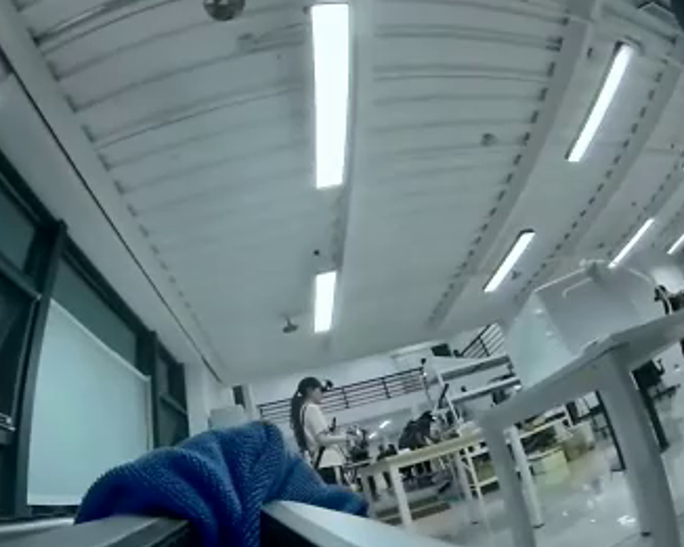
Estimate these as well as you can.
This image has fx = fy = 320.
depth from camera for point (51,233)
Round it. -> Roughly 61 inches from the viewpoint.
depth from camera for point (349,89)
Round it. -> Roughly 72 inches from the viewpoint.
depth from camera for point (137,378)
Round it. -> Roughly 93 inches from the viewpoint.
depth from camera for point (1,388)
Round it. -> Roughly 33 inches from the viewpoint.
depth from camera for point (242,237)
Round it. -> Roughly 112 inches from the viewpoint.
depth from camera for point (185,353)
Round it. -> Roughly 137 inches from the viewpoint.
